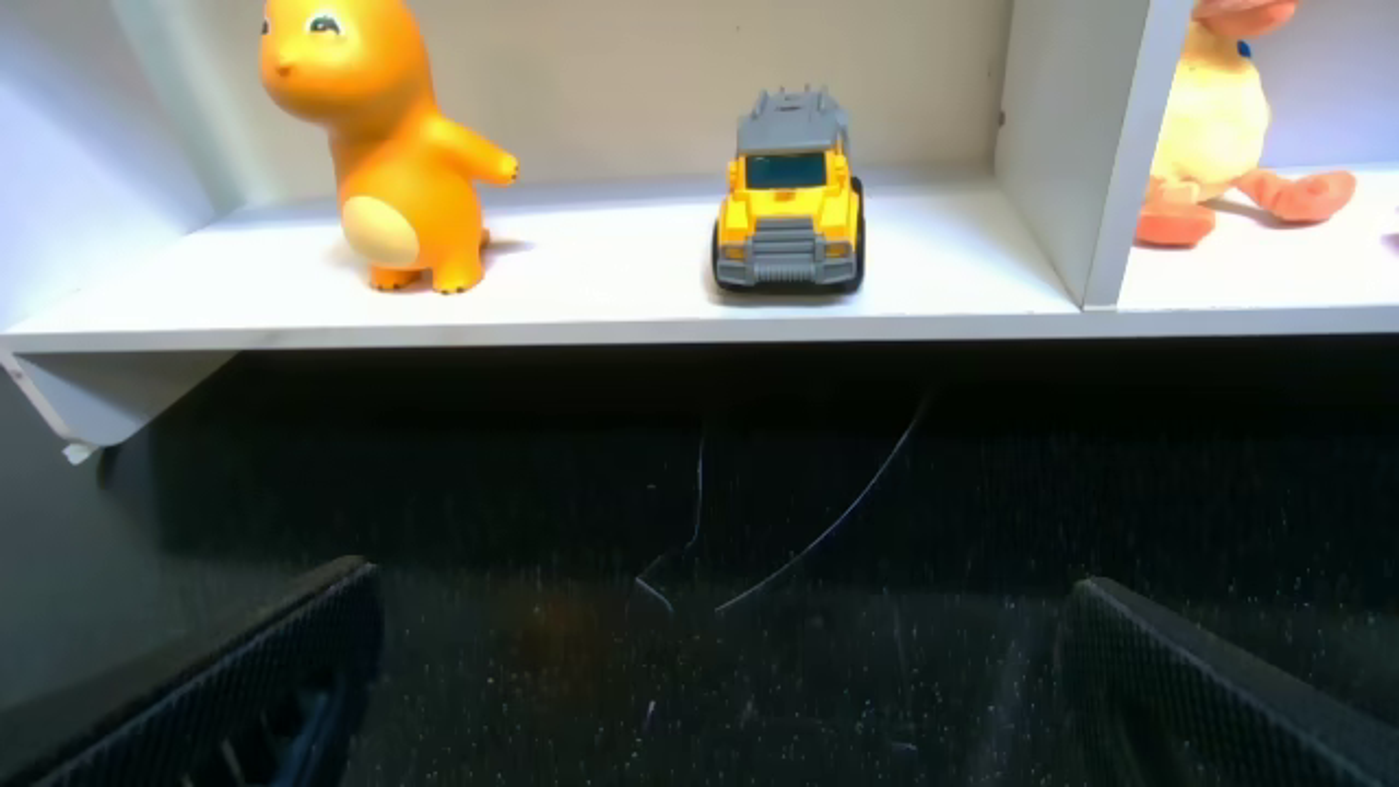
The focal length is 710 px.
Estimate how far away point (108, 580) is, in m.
0.344
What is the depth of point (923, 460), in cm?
35.3
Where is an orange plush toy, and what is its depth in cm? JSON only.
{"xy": [346, 75], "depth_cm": 28.9}
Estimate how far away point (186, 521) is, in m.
0.373
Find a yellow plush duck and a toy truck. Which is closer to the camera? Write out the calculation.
Yellow plush duck: at (1216, 108), depth ≈ 30.9 cm
Toy truck: at (790, 228), depth ≈ 28.1 cm
Comparison: 28.1 < 30.9
Answer: toy truck
